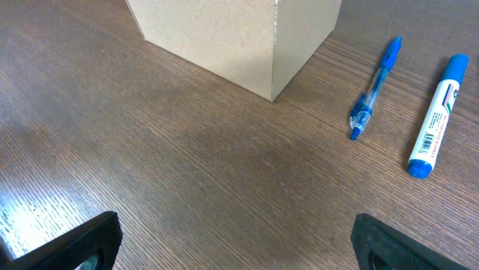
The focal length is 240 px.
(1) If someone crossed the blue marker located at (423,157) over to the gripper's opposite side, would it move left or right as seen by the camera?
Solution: left
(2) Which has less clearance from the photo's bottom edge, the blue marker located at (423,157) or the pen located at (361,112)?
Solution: the blue marker
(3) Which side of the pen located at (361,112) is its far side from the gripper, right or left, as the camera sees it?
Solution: right
